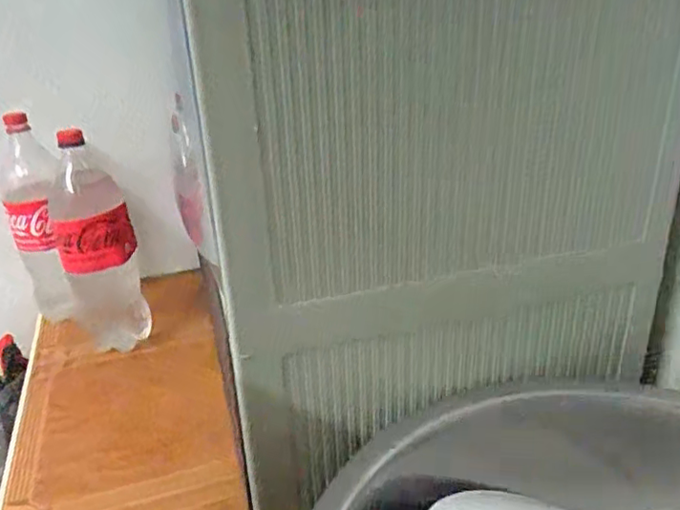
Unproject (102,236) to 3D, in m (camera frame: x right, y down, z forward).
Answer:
(-0.299, -0.023, 0.760)

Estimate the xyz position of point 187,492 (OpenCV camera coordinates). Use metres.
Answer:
(-0.153, 0.238, 0.605)

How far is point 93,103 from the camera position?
961mm

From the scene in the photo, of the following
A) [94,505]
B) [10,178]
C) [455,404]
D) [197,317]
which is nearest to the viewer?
[455,404]

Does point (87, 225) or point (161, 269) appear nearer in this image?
point (87, 225)

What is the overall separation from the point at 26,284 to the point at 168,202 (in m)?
0.236

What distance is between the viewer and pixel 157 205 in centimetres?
95.0

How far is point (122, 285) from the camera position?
0.832 meters

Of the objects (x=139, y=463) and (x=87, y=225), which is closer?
(x=139, y=463)

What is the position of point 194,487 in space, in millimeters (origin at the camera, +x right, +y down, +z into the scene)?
(-148, 236, 612)

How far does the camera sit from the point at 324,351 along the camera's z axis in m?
0.425

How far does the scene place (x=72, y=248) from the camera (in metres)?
0.768

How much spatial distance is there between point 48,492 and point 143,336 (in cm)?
26.7

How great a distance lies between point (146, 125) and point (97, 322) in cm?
29.5

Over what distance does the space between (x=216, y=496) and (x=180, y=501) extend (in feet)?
0.112

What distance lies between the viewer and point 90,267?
2.519 feet

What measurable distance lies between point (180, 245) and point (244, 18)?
0.666 m

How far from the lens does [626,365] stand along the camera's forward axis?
1.696 ft

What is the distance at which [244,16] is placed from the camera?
0.342 metres

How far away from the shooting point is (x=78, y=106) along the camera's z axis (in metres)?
0.988

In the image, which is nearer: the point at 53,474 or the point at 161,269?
the point at 53,474

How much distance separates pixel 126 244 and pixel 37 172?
0.600 ft

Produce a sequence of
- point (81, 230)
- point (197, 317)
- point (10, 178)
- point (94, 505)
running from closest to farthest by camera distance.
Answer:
point (94, 505) < point (81, 230) < point (10, 178) < point (197, 317)
